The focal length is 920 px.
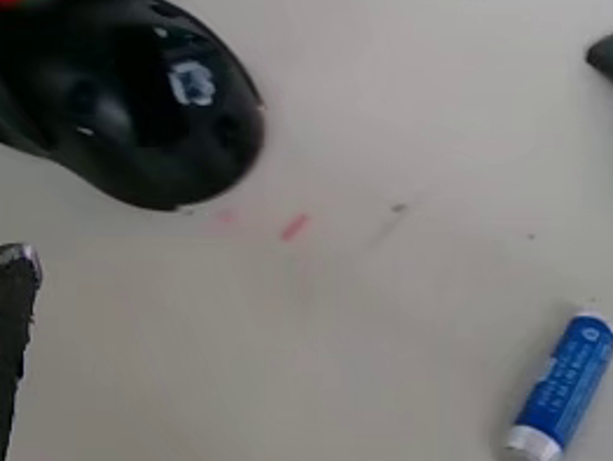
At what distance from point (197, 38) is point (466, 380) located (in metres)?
0.120

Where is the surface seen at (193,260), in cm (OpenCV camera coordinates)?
(-3.2, 0.8, 25.1)

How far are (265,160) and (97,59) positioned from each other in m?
0.060

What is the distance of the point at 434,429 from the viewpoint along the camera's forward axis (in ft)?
0.745

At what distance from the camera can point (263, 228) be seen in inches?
10.20

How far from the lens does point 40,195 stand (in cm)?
25.9

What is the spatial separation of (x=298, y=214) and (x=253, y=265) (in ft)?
0.073

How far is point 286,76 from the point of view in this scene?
0.296 meters

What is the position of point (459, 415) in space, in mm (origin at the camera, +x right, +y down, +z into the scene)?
(38, 46, 230)

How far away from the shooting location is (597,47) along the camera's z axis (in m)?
0.310

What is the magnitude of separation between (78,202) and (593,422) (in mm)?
151

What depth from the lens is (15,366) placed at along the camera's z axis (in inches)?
3.73

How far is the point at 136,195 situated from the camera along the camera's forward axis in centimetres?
25.4

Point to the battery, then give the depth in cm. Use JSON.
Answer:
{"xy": [558, 391], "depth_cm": 22.6}

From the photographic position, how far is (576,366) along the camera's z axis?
230 millimetres
